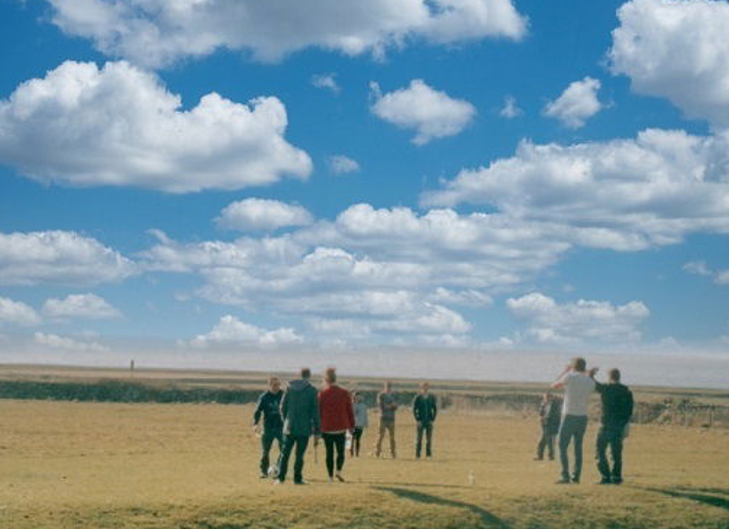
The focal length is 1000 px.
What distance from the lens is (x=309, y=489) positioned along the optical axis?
642 inches

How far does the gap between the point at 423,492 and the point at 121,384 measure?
58.1 metres

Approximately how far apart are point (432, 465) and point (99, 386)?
54.4m

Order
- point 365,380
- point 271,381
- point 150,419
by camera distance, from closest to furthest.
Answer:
point 271,381, point 150,419, point 365,380

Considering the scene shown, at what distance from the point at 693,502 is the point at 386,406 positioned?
8.27 m

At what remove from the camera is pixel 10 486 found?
17.1 m

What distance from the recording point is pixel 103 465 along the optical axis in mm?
21903

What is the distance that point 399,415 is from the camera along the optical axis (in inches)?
1798

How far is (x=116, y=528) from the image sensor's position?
1448cm

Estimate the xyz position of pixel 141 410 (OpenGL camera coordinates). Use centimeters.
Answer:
(-1106, -726, -4940)

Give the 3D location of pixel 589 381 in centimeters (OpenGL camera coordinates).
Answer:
(369, -193, -1645)

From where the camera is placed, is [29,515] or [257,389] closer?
[29,515]

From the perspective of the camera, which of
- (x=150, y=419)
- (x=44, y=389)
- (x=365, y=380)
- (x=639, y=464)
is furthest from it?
(x=44, y=389)

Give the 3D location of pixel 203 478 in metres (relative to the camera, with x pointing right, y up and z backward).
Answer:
(-2.97, -3.96, -18.37)

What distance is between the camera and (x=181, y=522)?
14.7m

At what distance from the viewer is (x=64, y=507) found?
49.0ft

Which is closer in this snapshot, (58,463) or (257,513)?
(257,513)

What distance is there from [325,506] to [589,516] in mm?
4157

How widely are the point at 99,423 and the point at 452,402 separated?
1593 cm

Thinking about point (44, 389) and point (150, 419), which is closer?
point (150, 419)

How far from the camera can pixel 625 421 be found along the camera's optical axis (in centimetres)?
1696

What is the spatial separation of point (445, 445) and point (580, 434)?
35.2ft

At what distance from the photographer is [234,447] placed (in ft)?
92.2
